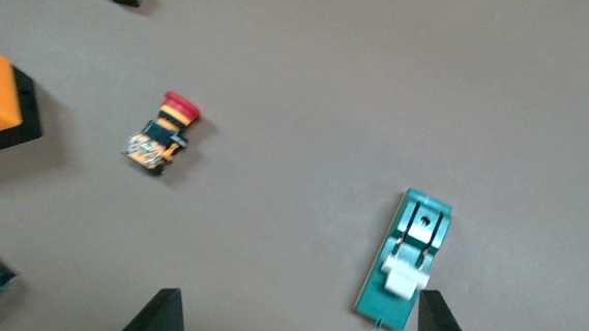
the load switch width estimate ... 5.0 centimeters
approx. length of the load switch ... 11.9 centimeters
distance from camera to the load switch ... 34.2 centimeters
